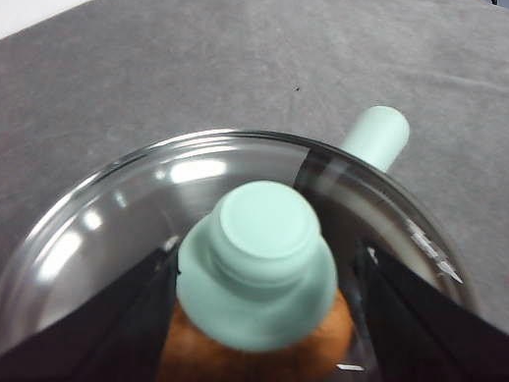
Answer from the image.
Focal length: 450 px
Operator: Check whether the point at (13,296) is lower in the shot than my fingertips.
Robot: yep
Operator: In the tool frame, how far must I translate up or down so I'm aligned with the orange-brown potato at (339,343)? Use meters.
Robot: down 0.038 m
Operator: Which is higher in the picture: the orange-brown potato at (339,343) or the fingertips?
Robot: the fingertips
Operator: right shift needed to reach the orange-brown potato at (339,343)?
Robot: yep
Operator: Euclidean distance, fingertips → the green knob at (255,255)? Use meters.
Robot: 0.008 m
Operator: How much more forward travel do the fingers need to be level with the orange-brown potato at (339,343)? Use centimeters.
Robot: 0.8 cm
